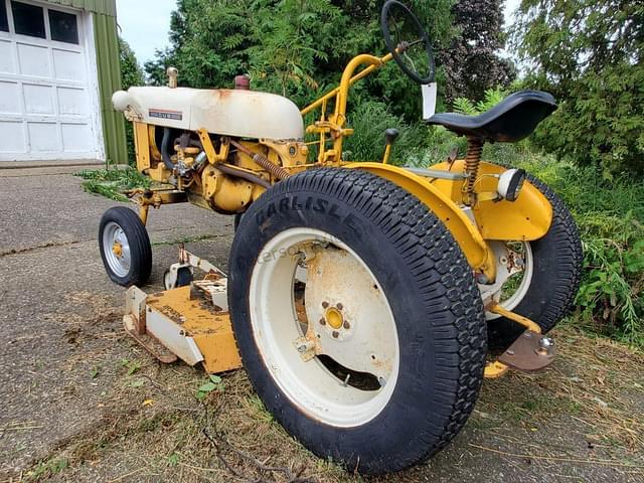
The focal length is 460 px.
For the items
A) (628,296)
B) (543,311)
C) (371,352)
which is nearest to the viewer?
(371,352)

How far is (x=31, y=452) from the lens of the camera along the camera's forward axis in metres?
1.61

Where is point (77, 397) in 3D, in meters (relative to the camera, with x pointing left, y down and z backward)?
(1.03, 0.66, -1.92)

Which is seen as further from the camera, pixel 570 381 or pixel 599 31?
pixel 599 31

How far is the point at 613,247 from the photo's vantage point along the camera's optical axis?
2.93 m

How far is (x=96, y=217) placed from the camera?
4949 millimetres

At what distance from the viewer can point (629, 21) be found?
3562mm

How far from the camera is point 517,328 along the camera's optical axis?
6.28 feet

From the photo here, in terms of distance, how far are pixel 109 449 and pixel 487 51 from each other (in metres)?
14.6

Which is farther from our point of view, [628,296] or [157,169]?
[157,169]

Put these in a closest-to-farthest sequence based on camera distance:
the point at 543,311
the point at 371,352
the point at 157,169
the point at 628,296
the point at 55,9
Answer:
1. the point at 371,352
2. the point at 543,311
3. the point at 628,296
4. the point at 157,169
5. the point at 55,9

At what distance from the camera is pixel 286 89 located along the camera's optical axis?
20.6ft

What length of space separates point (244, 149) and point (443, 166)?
1222 millimetres

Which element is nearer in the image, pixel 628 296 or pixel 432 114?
pixel 432 114

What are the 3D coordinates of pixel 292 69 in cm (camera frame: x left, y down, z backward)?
(38, -222, -593)

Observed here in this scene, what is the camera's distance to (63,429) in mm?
1729

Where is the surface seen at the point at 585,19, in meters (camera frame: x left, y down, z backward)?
(-2.12, -1.78, -3.68)

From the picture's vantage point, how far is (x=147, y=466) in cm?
157

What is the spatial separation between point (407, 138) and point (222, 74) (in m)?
4.68

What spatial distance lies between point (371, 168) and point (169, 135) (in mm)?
2020

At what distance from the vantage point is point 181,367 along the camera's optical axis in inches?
85.5

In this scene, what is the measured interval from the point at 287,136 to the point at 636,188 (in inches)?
114

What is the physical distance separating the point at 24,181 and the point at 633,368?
714cm
